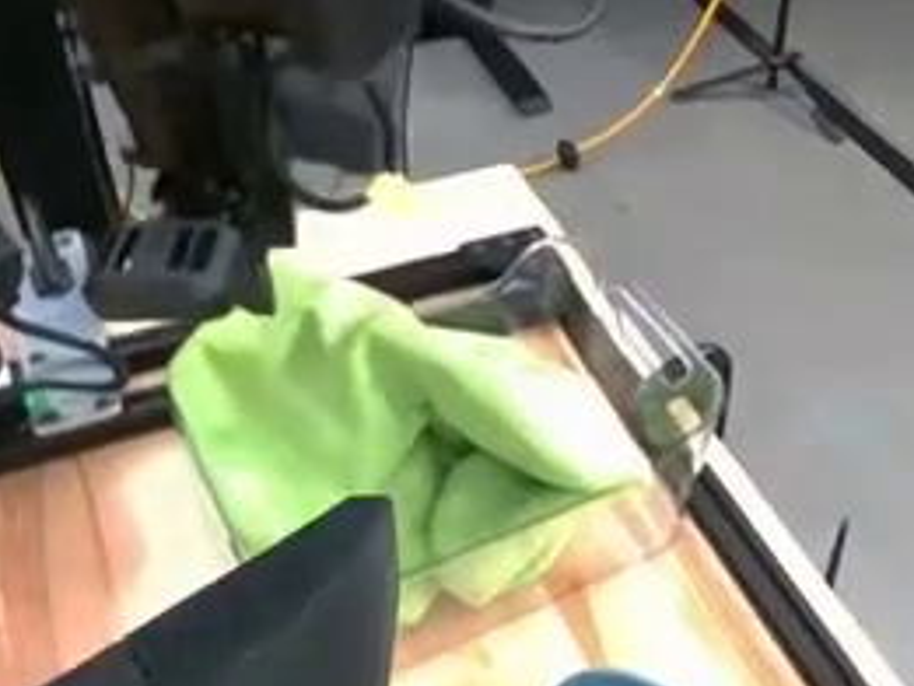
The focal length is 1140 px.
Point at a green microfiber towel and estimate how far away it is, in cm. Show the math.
Position in the image: (348, 400)
Edge pixels: (173, 362), (568, 525)
Size in pixels = √((568 − 173)² + (525 − 362)²) = 427 px
Physical size ≈ 22.3 cm
Distance from the camera = focal length × physical size ÷ size in pixels = 1140 × 22.3 ÷ 427 = 59.5 cm
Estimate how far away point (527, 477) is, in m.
0.58
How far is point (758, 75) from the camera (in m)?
2.85
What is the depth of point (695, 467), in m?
0.66
